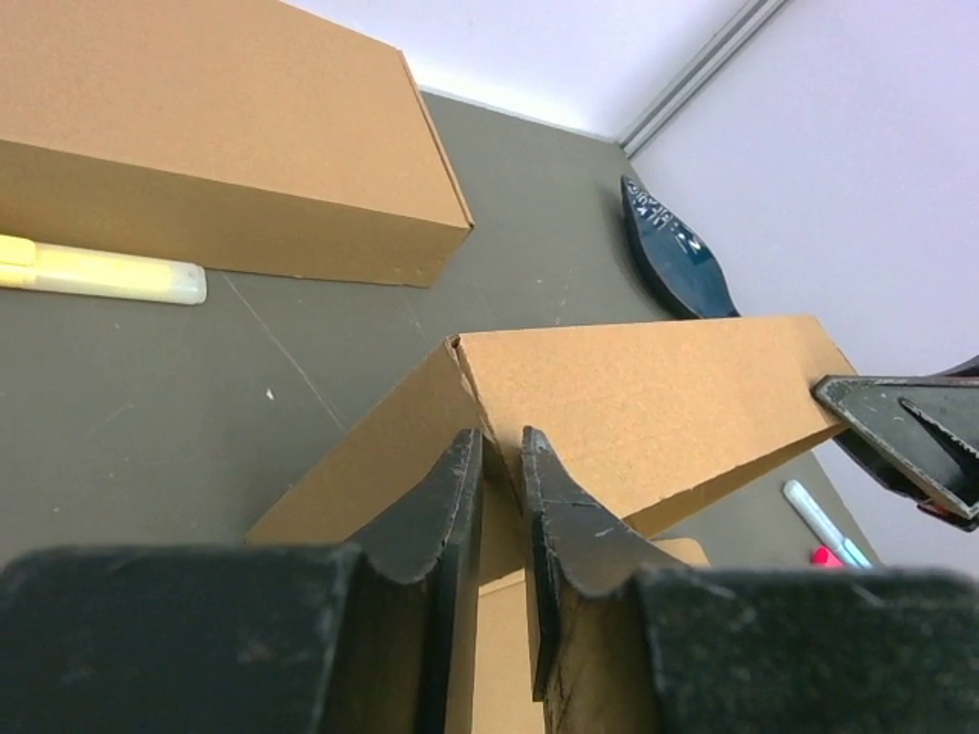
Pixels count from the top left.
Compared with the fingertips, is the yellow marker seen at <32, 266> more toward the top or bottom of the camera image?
Top.
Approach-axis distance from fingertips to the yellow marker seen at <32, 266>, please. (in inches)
4.8
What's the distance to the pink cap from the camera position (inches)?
1.3
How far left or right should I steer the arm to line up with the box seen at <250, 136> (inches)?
left by 5.3
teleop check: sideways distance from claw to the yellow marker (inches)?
left by 8.3
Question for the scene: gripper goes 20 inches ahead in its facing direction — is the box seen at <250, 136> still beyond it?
No.
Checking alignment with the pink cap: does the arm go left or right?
right
